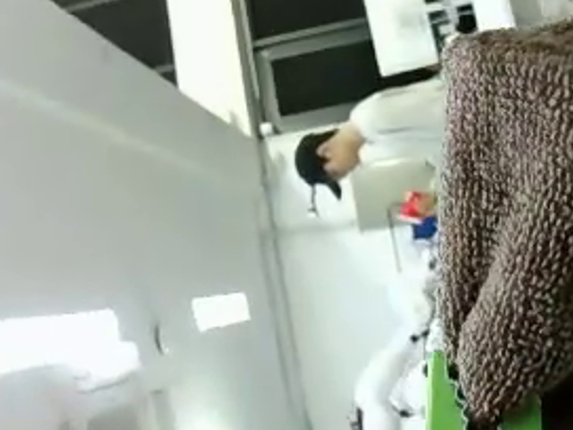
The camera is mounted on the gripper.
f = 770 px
spatial distance the surface at column 171, row 47 to the surface at column 230, row 363: 2.47 meters
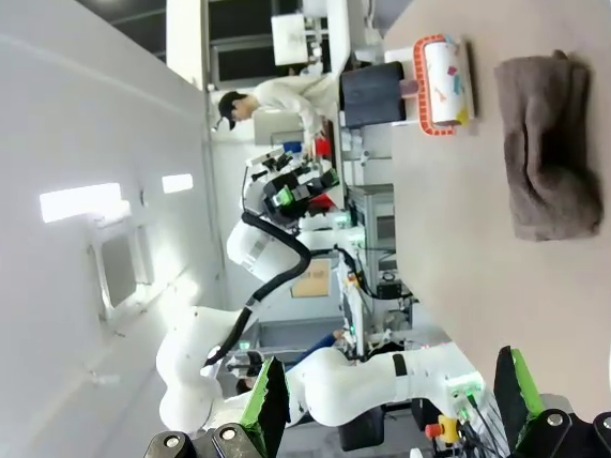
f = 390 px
spatial distance the surface at column 212, row 448 to the surface at column 352, row 293: 2.48 meters
